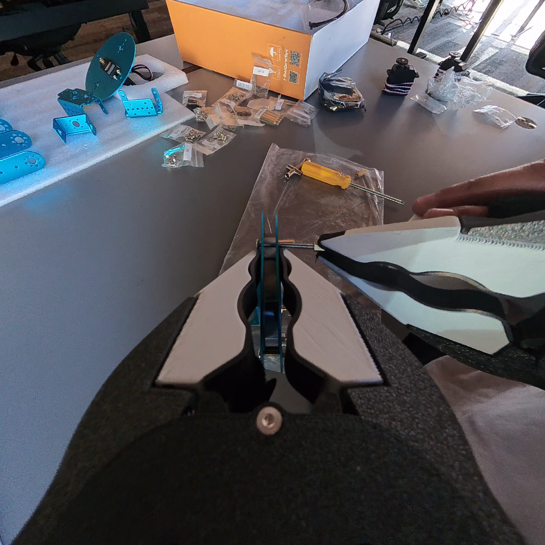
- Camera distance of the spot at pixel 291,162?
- 13.3 inches
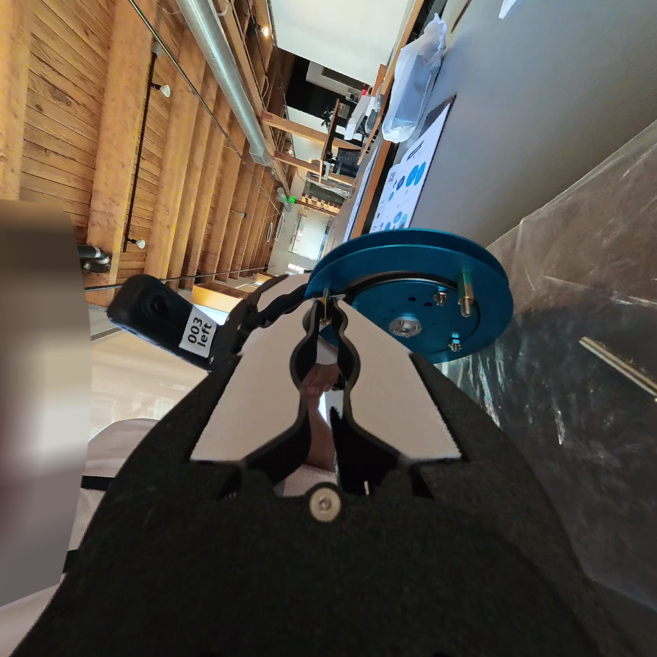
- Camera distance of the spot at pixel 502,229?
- 7.7 inches
